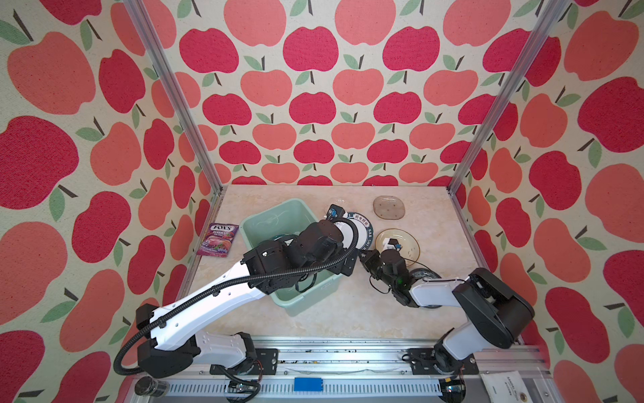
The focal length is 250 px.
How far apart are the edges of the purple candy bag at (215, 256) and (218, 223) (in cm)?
14.4
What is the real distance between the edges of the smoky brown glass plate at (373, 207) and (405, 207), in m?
0.153
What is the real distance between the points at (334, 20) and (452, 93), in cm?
50.3
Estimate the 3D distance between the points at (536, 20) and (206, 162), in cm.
129.4
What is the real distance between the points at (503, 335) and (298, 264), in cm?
38.7
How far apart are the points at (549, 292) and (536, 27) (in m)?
0.804
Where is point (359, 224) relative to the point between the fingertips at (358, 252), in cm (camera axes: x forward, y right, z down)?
3.0, 0.6, -10.1
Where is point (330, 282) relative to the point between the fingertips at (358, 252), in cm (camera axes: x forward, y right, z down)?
-18.9, -11.1, 5.8
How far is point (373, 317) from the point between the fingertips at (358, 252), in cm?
22.7
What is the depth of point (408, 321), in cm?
83.5
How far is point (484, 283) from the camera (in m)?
0.526
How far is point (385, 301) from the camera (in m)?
0.878
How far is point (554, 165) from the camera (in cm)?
71.6
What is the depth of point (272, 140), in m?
1.077
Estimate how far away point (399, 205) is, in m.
1.153
